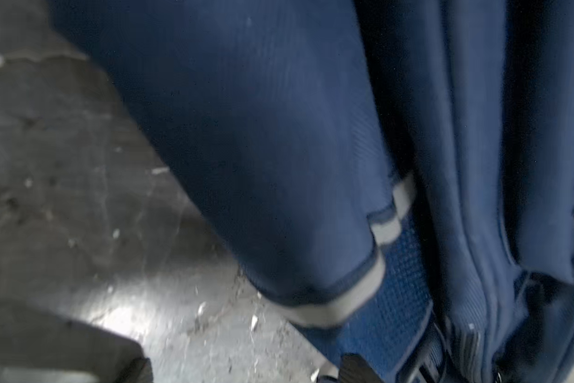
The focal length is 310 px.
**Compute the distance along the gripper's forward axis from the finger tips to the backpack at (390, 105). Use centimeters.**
2.5 cm

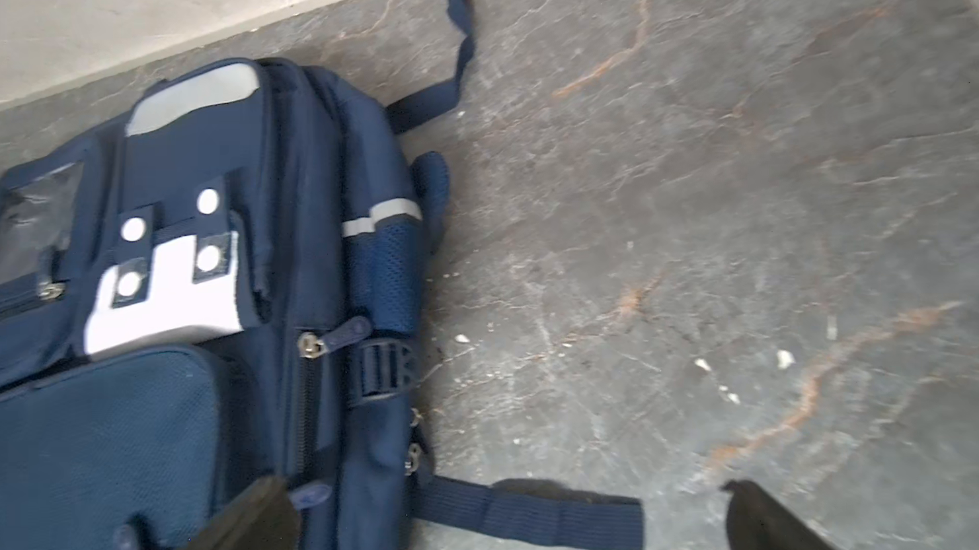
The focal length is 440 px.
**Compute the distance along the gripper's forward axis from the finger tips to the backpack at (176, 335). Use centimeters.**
13.3 cm

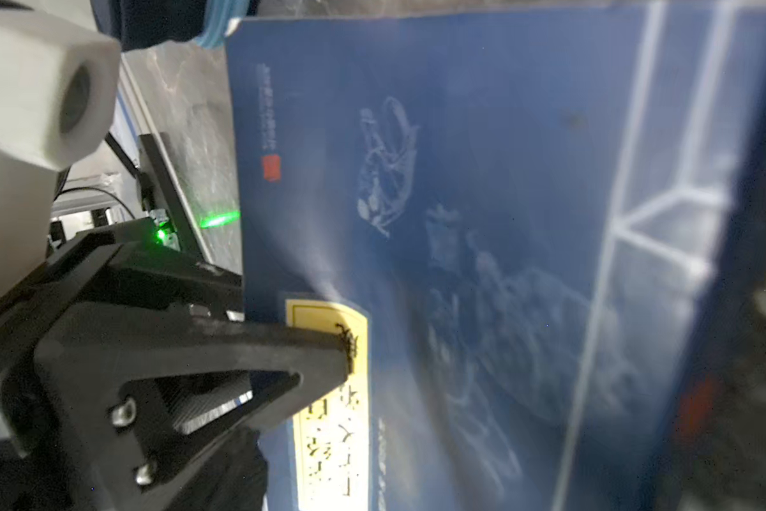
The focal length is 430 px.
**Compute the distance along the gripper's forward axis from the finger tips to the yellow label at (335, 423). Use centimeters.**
4.2 cm

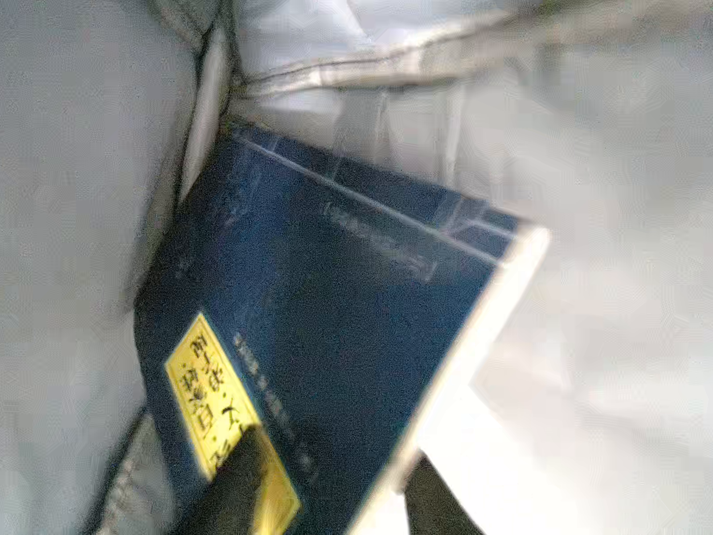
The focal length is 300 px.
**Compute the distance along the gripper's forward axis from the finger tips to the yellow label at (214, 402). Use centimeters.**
1.9 cm

